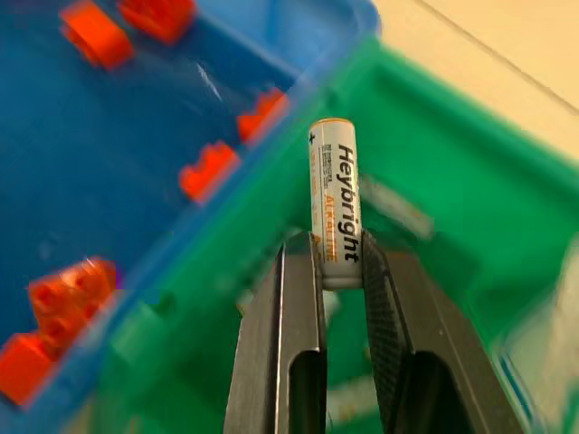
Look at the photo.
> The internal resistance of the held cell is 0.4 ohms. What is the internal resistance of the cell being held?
0.4 ohms
> The silver battery @ <334, 203>: how wide? Use a full sentence.
A grasp on the silver battery @ <334, 203> requires a jaw opening of about 1.4 centimeters.
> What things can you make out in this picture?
A battery, gripper fingers, blue and green bins, red toy bricks
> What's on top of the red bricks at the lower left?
Round raised studs
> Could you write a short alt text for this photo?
A gripper holds a small battery above a green bin, next to a blue bin with red bricks.
